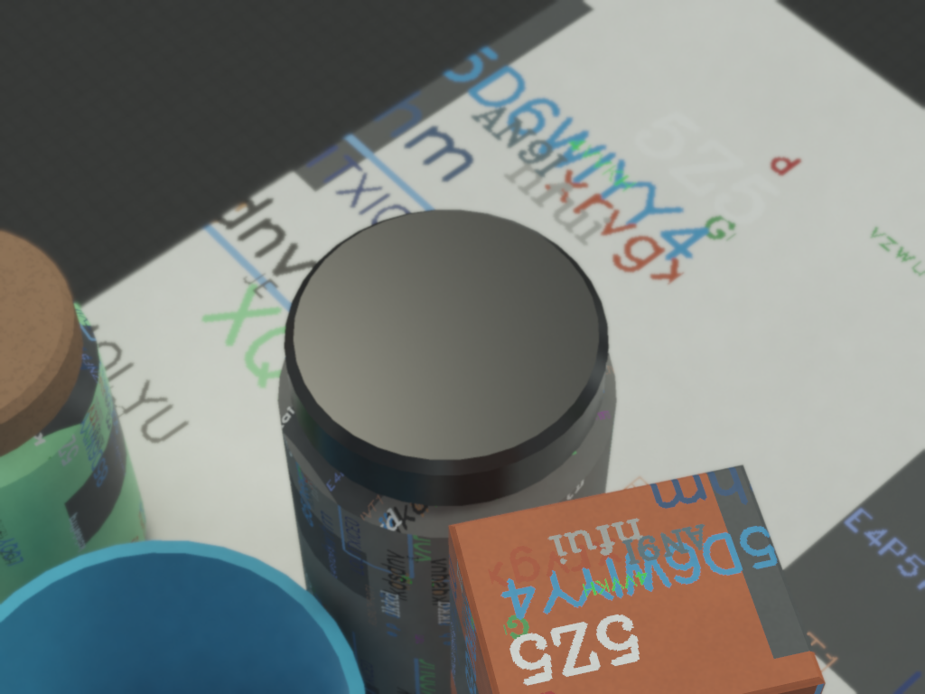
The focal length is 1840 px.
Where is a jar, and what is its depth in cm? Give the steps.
Position in the image: (434, 417)
Edges: (288, 473), (614, 425)
Apparent size = sqrt((614 - 288)^2 + (473 - 425)^2) = 330 px
Real size ≈ 6.3 cm
Distance = focal length * real size / apparent size = 1840 * 6.3 / 330 = 35.1 cm
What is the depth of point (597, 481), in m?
0.357
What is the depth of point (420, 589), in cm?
35.7
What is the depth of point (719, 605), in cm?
25.4
